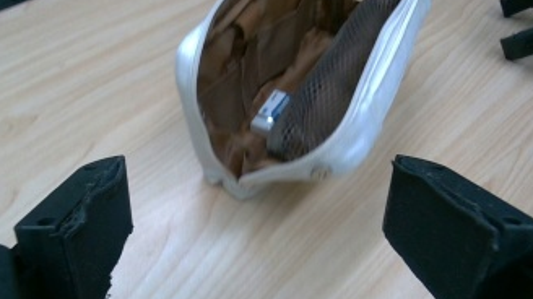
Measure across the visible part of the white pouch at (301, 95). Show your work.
Real size ≈ 12.2 cm
Endpoints: (181, 95), (394, 95)
Size in pixels = 394 - 181 = 213 px
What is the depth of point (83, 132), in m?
0.288
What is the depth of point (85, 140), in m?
0.283
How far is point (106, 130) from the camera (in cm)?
28.8
